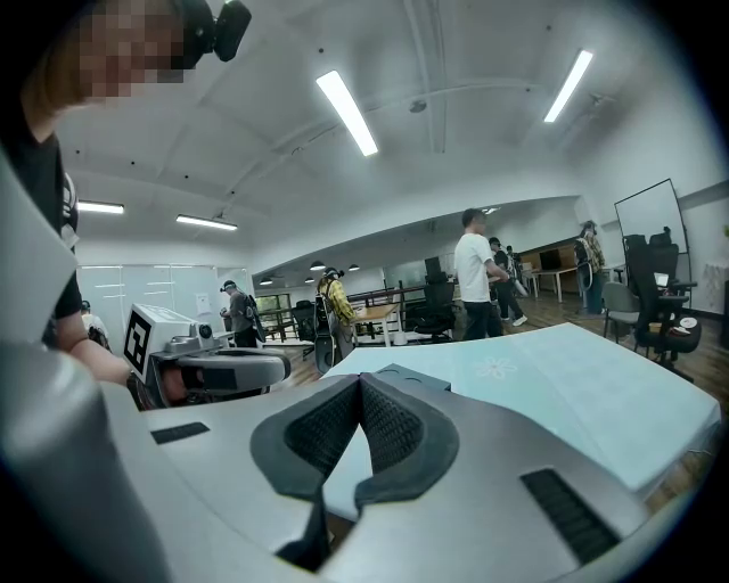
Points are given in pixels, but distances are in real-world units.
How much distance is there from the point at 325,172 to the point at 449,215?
8.499ft

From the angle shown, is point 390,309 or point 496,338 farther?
point 390,309

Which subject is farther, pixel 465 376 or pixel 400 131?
pixel 400 131

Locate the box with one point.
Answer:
[400, 376]

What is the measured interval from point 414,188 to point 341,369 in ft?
10.827

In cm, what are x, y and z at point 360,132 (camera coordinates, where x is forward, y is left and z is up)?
(156.0, -0.1, 176.5)

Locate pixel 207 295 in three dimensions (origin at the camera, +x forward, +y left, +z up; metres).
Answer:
(3.357, 3.675, -0.173)

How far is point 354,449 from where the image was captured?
0.318 m

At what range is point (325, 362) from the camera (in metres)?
1.785

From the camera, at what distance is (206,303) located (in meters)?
3.308

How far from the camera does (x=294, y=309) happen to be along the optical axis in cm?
347.1

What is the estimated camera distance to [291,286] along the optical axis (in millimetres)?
6042

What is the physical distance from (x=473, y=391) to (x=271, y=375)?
56.1 centimetres

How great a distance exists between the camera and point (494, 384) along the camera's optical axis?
0.414 m

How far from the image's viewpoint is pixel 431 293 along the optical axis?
8.483ft

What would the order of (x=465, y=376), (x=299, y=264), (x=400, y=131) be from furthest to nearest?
(x=299, y=264) > (x=400, y=131) > (x=465, y=376)

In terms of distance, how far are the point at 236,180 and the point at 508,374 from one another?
4.443 meters

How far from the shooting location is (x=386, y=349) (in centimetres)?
92.5
